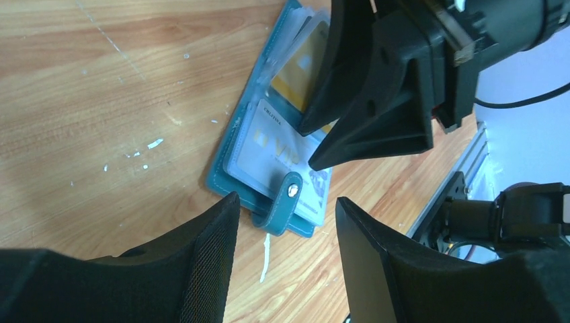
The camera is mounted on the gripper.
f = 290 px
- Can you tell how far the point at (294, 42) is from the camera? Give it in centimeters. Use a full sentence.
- The point at (294, 42) sits 19.6 centimeters from the camera.
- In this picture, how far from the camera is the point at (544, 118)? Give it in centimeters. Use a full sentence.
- The camera sees the point at (544, 118) at a depth of 56.0 centimeters.
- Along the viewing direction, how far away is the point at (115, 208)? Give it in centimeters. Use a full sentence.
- The point at (115, 208) is at a depth of 14.1 centimeters.
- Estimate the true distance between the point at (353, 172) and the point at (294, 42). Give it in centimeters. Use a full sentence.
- Taking depth into account, the point at (353, 172) and the point at (294, 42) are 13.7 centimeters apart.
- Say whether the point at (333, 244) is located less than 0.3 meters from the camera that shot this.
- yes
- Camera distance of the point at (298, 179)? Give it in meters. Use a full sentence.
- From the viewpoint of this photo, the point at (298, 179) is 0.193 meters away.
